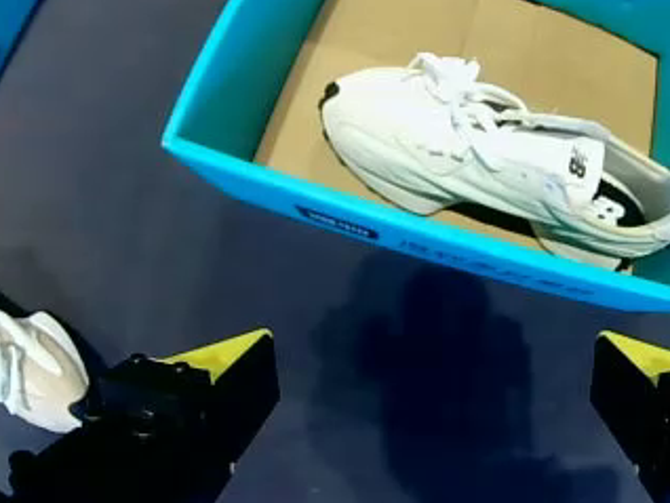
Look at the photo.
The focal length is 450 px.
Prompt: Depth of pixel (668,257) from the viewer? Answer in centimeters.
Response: ~28.1 cm.

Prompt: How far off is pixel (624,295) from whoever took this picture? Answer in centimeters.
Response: ~23.3 cm.

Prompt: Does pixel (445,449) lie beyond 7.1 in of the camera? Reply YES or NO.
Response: YES.

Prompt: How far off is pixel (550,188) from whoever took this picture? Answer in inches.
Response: ~10.1 in.

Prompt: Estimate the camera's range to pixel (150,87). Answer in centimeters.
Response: ~39.9 cm.

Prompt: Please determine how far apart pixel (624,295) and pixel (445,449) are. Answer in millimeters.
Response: ~200 mm.

